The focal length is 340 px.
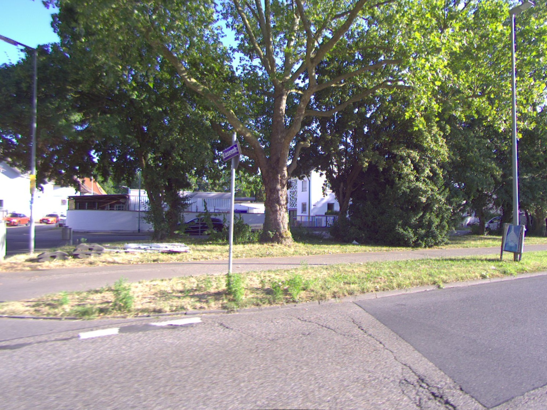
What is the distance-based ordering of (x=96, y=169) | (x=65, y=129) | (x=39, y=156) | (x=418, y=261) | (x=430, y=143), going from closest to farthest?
(x=418, y=261) < (x=65, y=129) < (x=39, y=156) < (x=430, y=143) < (x=96, y=169)

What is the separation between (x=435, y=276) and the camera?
25.5ft

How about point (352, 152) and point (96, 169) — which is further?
point (96, 169)

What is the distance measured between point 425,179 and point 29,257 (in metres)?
17.5

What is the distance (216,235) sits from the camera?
16893mm

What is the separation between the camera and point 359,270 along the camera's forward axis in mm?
8334

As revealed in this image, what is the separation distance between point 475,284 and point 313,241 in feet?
30.2

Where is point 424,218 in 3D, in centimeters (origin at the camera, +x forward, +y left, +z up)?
(1697, -778, -64)

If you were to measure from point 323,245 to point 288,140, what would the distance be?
4845mm

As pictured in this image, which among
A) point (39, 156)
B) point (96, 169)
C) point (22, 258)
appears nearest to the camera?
point (22, 258)

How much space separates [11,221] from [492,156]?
4972cm

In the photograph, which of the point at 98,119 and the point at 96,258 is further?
the point at 98,119

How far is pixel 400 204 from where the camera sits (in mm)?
17962

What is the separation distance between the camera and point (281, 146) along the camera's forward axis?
15.0m

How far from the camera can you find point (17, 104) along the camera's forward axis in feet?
38.3

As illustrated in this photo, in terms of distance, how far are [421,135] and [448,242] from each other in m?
6.12

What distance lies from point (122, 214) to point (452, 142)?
26146 millimetres

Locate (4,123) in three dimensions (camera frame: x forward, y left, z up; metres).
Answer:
(12.01, 9.16, 2.67)

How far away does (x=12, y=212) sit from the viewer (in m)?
42.3

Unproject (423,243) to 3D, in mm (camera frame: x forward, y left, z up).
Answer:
(16957, -7714, -1924)

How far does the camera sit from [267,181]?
15.5m

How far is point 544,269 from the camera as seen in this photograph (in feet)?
33.0

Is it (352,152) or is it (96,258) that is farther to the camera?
(352,152)
